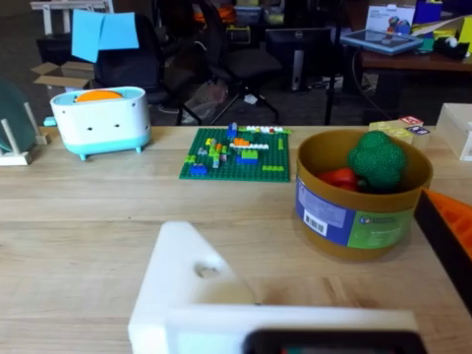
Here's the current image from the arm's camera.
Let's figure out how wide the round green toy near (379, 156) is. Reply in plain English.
To grasp the round green toy near (379, 156), the gripper must open about 0.065 m.

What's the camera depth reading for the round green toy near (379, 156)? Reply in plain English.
The distance from the camera to the round green toy near (379, 156) comes out to 0.386 m.

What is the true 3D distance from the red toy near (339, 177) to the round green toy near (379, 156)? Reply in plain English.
The red toy near (339, 177) and the round green toy near (379, 156) sit about 0.050 m from each other.

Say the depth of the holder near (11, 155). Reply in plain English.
From the lens, the holder near (11, 155) is about 0.539 m away.

